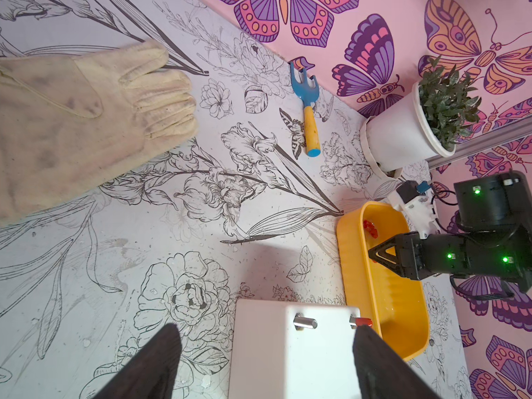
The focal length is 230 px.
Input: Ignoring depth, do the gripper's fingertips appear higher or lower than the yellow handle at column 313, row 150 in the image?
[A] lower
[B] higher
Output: A
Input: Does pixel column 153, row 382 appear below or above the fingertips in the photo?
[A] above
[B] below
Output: B
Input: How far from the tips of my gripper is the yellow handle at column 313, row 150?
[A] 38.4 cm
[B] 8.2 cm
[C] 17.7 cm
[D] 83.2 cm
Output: A
